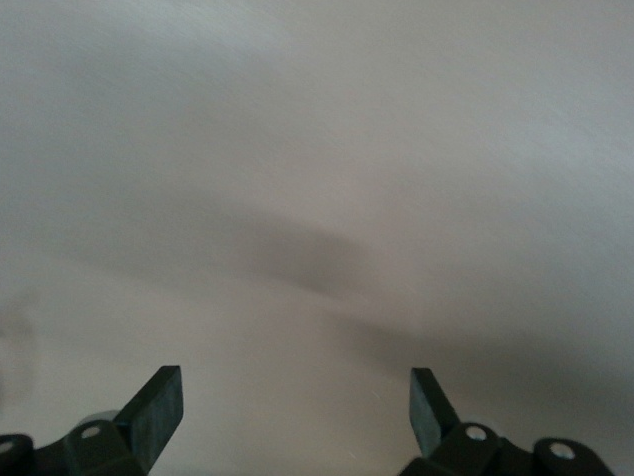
(1) what depth is pixel (x=151, y=258) at
Solution: It's about 249 millimeters away.
(2) How far does pixel (x=476, y=403) lie from the point of view of this shot?
Solution: Pixel (x=476, y=403) sits about 245 millimeters away.
(3) Compare the depth of pixel (x=524, y=254) and pixel (x=21, y=198); which is closer to the camera?
Solution: Pixel (x=524, y=254) is nearer the lens.
(4) Depth estimate for pixel (x=90, y=85), please.
Solution: Looks like 221 millimeters.
(5) depth of pixel (x=100, y=78)
Solution: Close to 219 millimeters.
(6) Is pixel (x=148, y=31) more than 100 millimeters from where the picture was taken? Return a boolean.
Solution: true
